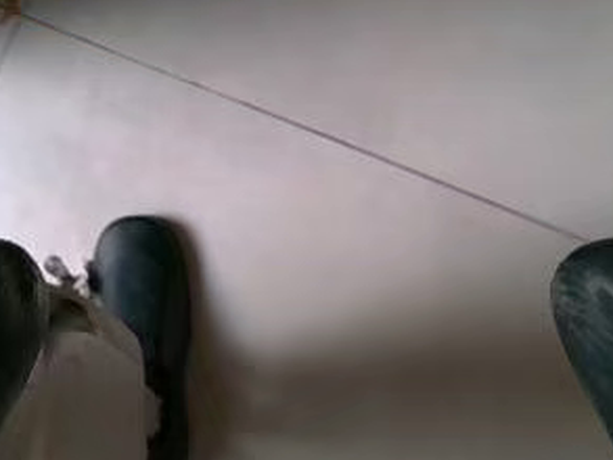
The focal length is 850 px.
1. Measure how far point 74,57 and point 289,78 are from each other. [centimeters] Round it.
17 centimeters
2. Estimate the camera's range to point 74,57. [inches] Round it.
25 inches
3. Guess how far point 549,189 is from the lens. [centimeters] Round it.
64 centimeters
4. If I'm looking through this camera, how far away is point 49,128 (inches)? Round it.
25 inches
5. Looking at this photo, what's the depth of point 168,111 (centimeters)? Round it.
63 centimeters
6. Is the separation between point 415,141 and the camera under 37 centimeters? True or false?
false
